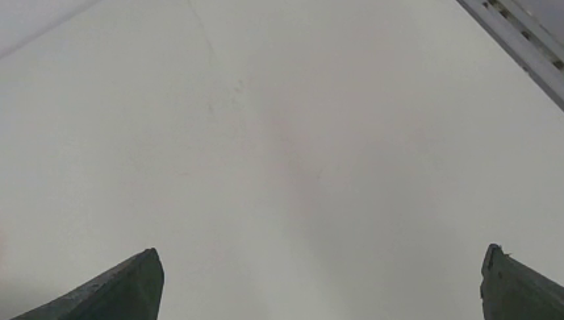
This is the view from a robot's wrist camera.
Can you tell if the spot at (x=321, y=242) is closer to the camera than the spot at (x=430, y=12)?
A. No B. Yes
B. Yes
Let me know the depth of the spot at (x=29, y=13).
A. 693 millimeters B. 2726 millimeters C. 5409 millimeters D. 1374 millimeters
A. 693 millimeters
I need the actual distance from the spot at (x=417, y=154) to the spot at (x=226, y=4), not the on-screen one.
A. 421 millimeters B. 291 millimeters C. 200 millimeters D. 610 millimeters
B. 291 millimeters
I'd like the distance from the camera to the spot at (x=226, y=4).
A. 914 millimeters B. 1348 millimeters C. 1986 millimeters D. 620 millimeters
D. 620 millimeters
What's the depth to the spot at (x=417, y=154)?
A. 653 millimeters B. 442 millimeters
B. 442 millimeters
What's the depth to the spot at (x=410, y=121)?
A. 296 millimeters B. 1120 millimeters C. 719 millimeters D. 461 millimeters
D. 461 millimeters
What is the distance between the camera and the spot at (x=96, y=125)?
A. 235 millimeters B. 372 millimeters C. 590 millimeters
C. 590 millimeters
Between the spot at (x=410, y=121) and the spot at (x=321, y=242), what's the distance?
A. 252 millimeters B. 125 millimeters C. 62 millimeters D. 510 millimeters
B. 125 millimeters
